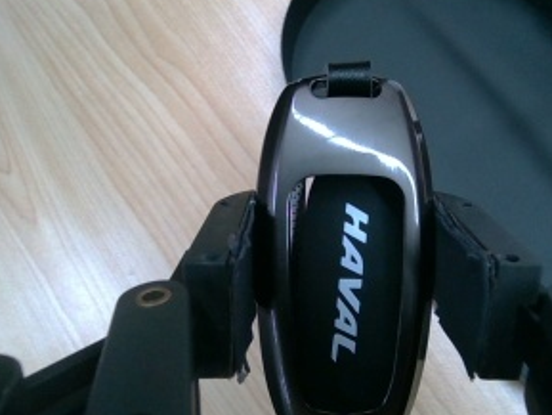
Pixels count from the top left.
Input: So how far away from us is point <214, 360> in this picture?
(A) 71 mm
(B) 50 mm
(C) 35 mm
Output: (A) 71 mm
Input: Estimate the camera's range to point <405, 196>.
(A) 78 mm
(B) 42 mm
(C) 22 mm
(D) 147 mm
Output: (A) 78 mm
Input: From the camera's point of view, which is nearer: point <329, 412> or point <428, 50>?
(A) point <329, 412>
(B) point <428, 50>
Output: (A) point <329, 412>
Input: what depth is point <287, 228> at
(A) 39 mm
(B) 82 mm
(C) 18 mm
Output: (B) 82 mm
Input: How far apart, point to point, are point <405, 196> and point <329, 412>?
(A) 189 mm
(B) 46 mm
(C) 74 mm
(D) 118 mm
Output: (B) 46 mm
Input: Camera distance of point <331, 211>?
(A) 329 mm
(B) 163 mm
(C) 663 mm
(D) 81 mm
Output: (D) 81 mm
